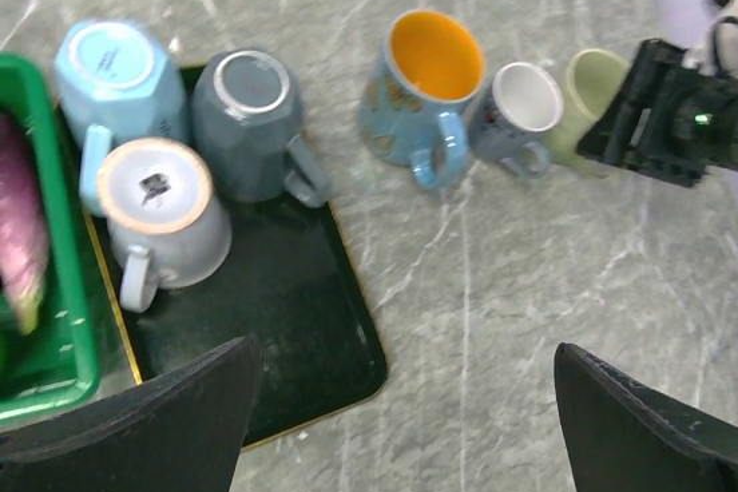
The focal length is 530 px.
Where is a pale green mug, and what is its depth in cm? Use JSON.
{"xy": [595, 72], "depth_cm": 53.0}
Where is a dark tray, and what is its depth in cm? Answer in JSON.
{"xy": [284, 289], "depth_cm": 44.0}
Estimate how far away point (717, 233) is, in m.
0.636
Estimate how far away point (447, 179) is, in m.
0.450
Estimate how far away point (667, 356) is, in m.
0.564
